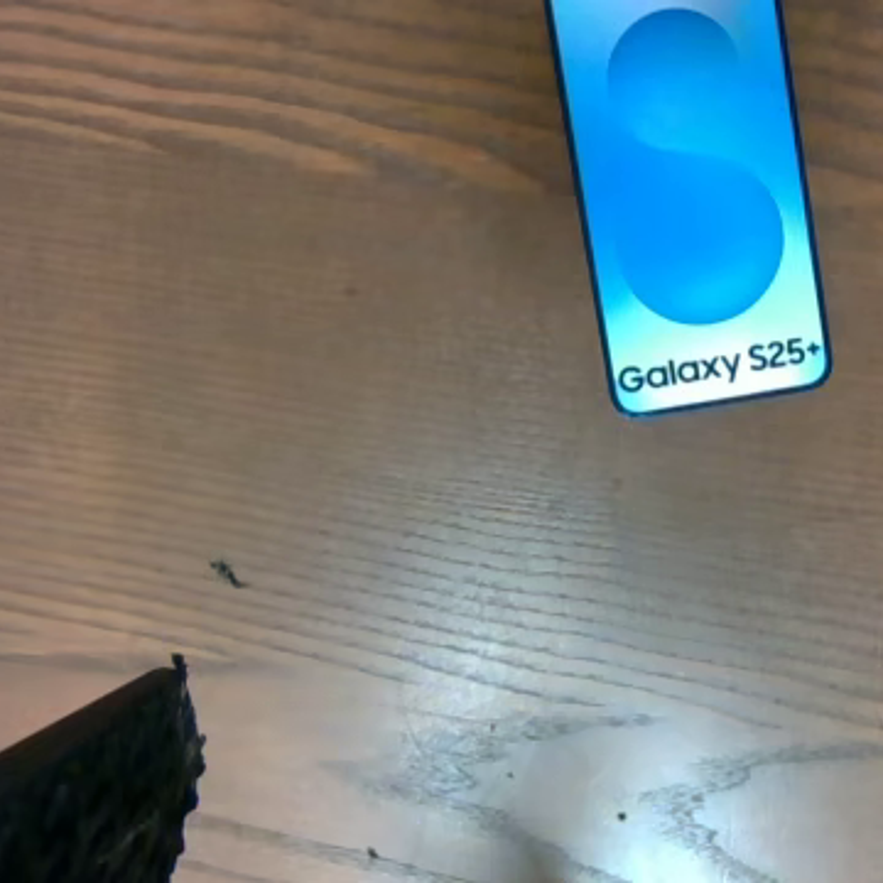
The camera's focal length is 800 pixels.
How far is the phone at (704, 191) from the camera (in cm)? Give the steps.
Actual span ≈ 7.3 cm
Edges: (582, 210), (803, 176)
Span in the image = √((803 - 582)² + (210 - 176)²) = 224 px
Depth = focal length · actual span / span in the image = 800 · 7.3 / 224 = 26.1 cm
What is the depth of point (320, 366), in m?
0.280
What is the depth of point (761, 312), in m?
0.265
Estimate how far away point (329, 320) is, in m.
0.278
